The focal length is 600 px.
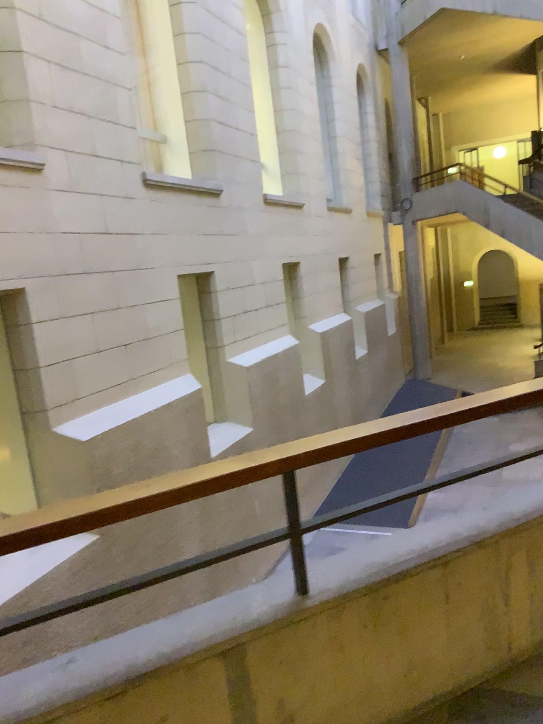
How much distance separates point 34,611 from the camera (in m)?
1.46

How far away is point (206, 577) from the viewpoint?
174 cm

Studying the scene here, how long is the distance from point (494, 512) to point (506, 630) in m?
0.40

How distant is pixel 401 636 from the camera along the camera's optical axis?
1861mm

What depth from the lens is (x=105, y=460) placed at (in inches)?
62.4

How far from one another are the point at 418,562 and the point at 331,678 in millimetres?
432

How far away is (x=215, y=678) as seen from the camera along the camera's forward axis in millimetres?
1599

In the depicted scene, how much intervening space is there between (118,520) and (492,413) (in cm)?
123

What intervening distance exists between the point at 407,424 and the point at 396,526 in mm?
397

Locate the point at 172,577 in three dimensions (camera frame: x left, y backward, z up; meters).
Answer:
(0.26, -1.62, -0.60)

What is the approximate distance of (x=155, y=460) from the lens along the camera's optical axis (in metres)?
1.65

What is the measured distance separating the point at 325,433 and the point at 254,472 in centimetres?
30

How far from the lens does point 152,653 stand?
1.58 meters

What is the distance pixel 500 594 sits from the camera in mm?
2035

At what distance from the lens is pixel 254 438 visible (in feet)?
6.00

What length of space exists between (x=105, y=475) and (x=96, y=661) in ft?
1.59

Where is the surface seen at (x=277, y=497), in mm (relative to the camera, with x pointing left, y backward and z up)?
(-20, -1718, -411)

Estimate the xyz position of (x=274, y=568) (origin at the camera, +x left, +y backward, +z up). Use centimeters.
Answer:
(-1, -183, -65)
